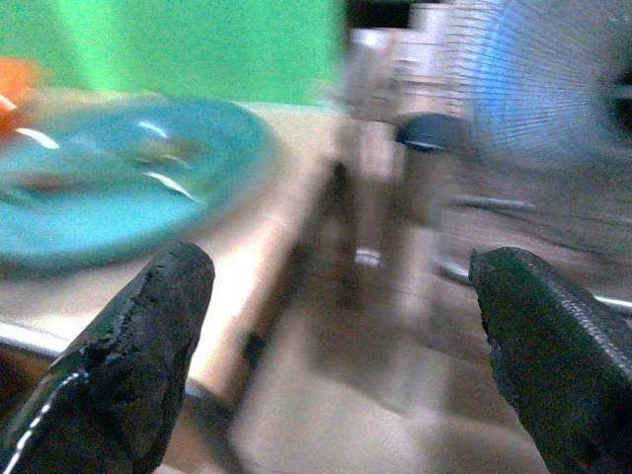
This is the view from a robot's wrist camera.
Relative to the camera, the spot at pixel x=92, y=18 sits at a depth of 447 millimeters.
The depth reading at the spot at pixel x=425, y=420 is 803 millimeters.
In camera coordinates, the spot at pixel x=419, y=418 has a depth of 806 millimeters.
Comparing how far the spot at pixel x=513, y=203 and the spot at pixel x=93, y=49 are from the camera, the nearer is the spot at pixel x=93, y=49.
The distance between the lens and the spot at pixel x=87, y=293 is 228 millimeters.
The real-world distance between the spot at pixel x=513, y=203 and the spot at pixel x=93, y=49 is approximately 649 millimeters.
